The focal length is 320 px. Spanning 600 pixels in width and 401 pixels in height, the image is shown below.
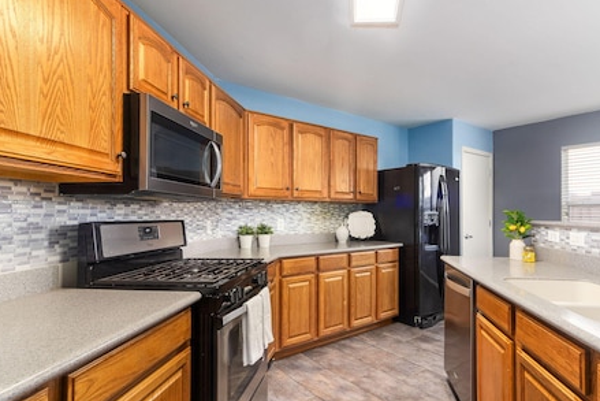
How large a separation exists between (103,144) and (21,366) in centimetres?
83

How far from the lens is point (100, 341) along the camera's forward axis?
0.94 metres

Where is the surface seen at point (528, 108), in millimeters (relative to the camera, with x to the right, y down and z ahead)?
(2782, -1112, 3474)

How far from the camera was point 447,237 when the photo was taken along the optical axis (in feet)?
11.1

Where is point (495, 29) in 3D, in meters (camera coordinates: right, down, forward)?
(1.33, -1.15, 1.98)

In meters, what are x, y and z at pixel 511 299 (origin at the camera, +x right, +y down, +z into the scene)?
(0.85, 0.39, 1.15)

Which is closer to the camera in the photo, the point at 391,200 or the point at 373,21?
the point at 373,21

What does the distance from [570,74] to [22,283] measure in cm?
394

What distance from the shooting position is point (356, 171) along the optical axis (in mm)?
3508

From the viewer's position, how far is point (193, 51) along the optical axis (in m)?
2.62

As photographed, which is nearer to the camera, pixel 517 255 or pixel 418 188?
pixel 517 255

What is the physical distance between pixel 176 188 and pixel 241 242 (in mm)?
1415

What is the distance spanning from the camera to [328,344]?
2931 mm

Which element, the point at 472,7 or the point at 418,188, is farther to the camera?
the point at 418,188

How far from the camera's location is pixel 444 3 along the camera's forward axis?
1766mm

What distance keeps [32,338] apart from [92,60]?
952 millimetres

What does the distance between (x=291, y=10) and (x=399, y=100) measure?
1842 mm

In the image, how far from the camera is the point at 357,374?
233cm

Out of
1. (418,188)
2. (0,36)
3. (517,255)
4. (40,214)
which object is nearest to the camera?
(0,36)

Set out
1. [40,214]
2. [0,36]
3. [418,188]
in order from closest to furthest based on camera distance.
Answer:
[0,36] < [40,214] < [418,188]

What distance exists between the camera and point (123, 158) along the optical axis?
1.49 metres

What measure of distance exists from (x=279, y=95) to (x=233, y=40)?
1.07 m

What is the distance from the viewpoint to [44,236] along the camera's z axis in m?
1.56
